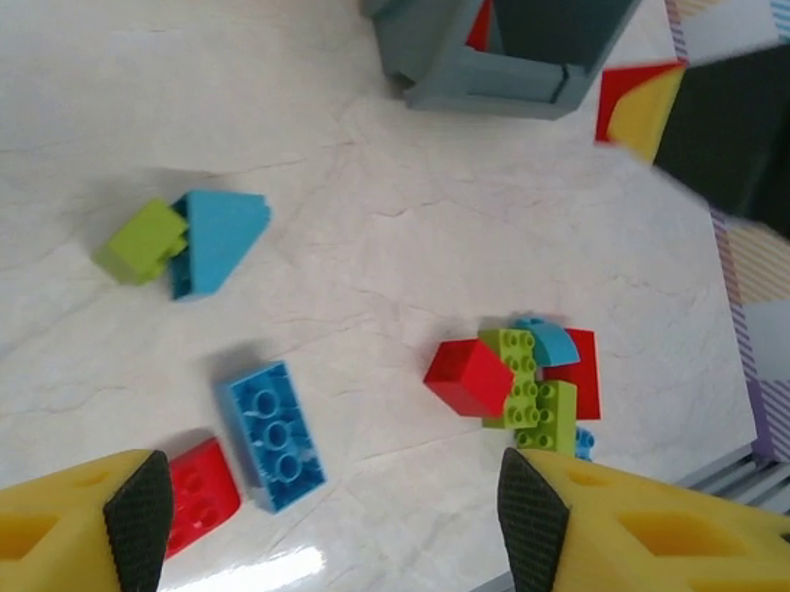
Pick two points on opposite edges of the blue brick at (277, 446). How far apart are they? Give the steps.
Physical size ≈ 6.3 cm
Endpoints: (248, 374), (298, 498)
Size in pixels = √((298 − 248)² + (498 − 374)²) = 134 px
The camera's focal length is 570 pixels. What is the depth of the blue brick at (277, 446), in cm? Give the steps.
Distance = focal length × physical size / size in pixels = 570 × 6.3 / 134 = 26.8 cm
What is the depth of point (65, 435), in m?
0.237
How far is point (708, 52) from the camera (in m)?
0.669
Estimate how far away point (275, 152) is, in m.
0.319
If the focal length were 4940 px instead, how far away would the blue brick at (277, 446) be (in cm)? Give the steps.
Distance = focal length × physical size / size in pixels = 4940 × 6.3 / 134 = 232.3 cm
